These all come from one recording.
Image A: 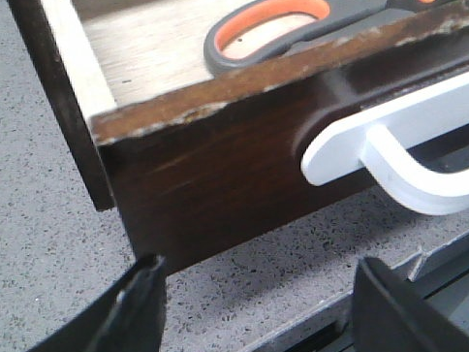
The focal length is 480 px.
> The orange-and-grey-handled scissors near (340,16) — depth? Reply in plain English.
Approximately 0.257m.
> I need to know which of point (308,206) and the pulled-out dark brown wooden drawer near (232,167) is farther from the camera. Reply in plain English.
It's point (308,206).
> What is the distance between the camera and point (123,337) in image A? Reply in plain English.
It's roughly 0.082m from the lens.
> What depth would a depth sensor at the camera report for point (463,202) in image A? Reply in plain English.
0.136m or so.
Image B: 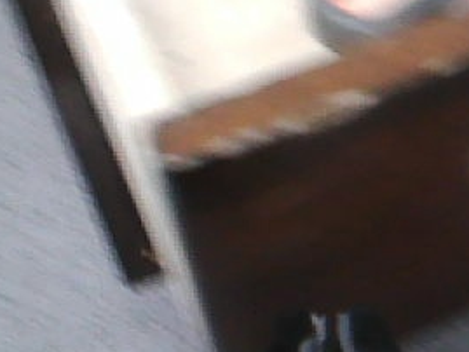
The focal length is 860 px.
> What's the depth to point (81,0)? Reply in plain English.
Roughly 0.162m from the viewpoint.
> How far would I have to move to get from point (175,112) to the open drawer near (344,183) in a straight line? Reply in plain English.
That's roughly 0.029m.
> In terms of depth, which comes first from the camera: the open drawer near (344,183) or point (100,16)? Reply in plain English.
I'd say the open drawer near (344,183).
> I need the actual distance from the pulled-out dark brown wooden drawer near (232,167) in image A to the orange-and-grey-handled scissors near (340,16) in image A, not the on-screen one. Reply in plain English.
It's about 0.161m.
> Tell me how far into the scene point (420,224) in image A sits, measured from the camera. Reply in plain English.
It's 0.297m away.
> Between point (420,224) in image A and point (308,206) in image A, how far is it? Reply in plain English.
Estimated: 0.157m.
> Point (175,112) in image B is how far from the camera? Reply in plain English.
That's 0.120m.
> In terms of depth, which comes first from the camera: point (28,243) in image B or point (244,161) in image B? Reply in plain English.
The closer one is point (244,161) in image B.
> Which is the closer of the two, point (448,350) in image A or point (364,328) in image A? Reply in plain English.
It looks like point (448,350) in image A is nearer.
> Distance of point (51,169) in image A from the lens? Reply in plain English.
0.341m.
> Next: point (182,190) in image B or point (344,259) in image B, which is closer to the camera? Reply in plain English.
The closer one is point (182,190) in image B.
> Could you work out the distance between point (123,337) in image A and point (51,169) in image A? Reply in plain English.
I'd say 0.283m.
